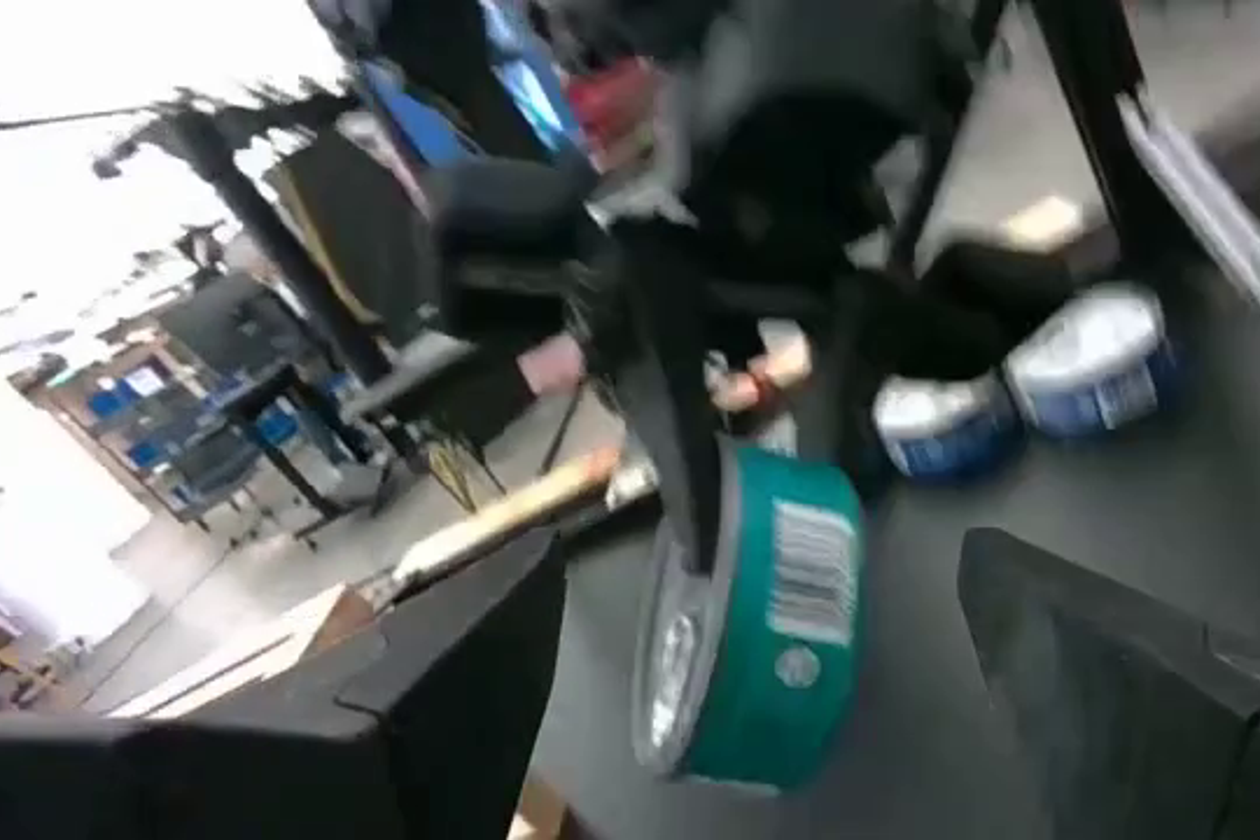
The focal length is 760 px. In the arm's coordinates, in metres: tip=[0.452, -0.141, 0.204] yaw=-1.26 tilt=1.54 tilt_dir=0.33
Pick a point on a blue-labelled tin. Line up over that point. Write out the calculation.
Blue-labelled tin: pixel (1093, 372)
Going straight down, the gripper lands: below the image
Error right in the image ≈ 0.141 m
Error up in the image ≈ 0.280 m
Image right, in the arm's axes = (cos(yaw), sin(yaw)) = (cos(-1.26), sin(-1.26)) = (0.306, -0.952)
Image up, in the arm's axes = (-sin(yaw), cos(yaw)) = (0.952, 0.306)
Move = error right * image right + error up * image up = 0.141 * (0.306, -0.952) + 0.280 * (0.952, 0.306) = (0.310, -0.049) m
Goal = tip + move = (0.452, -0.141) + (0.310, -0.049) = (0.762, -0.190) m
Length of the move = sqrt(0.310^2 + (-0.049)^2) = 0.314 m
Already lined up (within 0.02 m)? 0.314 >= 0.02, so no
